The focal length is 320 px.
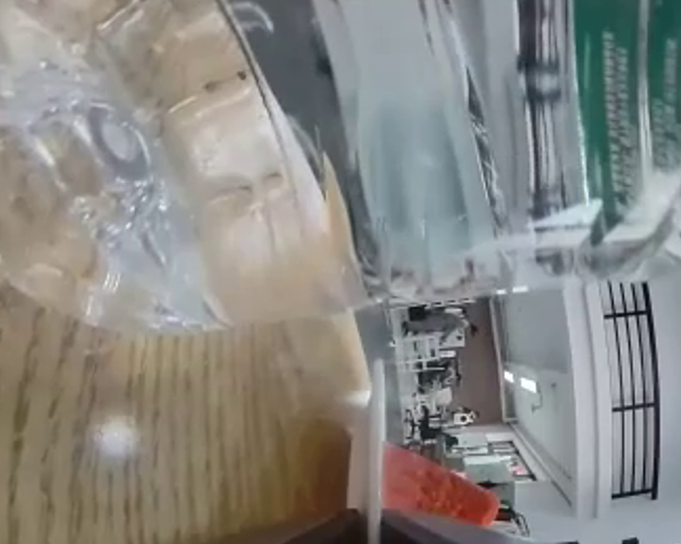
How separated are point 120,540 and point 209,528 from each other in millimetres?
33

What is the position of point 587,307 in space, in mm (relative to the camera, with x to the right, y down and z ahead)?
(2941, 281, 3190)

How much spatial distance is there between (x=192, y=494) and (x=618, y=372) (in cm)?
466.3

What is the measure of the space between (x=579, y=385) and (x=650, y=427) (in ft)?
4.042

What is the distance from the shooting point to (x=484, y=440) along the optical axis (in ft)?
14.826

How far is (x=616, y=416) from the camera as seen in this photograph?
9.269 feet

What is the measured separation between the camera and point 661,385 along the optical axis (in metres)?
2.659

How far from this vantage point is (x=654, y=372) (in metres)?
2.770

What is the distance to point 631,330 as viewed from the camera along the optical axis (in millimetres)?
3051

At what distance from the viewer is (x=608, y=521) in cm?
211.1

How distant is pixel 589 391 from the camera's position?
2923mm

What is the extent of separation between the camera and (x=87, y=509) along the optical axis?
36mm

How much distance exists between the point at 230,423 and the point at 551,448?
17.436ft

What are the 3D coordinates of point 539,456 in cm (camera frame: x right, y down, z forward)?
(312.5, 274.8, 381.3)

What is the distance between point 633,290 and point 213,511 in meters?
4.866

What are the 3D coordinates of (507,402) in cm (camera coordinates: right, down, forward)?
(292.8, 216.6, 474.8)

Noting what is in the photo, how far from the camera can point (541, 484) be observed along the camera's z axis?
3278 millimetres

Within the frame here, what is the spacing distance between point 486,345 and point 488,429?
4.985ft
